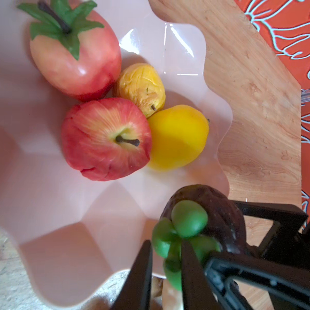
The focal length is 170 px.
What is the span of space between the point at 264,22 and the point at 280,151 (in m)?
0.321

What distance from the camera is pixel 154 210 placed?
202 millimetres

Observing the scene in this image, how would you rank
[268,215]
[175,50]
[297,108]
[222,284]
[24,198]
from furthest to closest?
[297,108]
[175,50]
[268,215]
[24,198]
[222,284]

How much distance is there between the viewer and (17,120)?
126 millimetres

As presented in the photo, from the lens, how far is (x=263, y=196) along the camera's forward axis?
0.411m

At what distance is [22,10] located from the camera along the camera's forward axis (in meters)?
0.107

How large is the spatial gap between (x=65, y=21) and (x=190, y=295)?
146 millimetres

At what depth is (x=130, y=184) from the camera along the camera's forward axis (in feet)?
0.653

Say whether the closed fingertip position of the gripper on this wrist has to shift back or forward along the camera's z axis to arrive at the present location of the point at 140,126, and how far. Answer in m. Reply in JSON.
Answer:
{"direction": "forward", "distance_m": 0.041}

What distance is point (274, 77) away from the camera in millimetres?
479

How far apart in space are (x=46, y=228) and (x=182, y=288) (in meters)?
0.105

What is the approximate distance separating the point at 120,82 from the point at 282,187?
53.2cm

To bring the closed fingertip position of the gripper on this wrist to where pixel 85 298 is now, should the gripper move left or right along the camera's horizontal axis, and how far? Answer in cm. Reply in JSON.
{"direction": "left", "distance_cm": 5.1}

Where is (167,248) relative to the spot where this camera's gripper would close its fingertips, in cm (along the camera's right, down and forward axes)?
(0.3, 0.4, 0.8)

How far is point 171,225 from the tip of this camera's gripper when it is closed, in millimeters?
15

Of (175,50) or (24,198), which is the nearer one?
(24,198)

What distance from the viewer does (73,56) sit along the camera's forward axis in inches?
4.36

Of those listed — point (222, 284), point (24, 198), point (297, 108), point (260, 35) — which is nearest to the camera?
point (222, 284)

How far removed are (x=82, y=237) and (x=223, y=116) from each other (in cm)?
19.8

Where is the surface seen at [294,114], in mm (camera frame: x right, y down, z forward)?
(482, -131, 568)

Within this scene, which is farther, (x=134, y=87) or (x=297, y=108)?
(x=297, y=108)

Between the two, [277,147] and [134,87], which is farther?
[277,147]

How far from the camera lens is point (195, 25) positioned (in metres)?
0.288

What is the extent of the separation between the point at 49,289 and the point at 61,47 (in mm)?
138

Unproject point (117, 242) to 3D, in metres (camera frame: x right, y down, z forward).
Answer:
(-0.033, 0.073, 0.160)

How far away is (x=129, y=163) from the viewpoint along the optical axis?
0.137m

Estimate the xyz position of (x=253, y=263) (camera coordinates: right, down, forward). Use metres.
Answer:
(0.051, 0.053, 0.089)
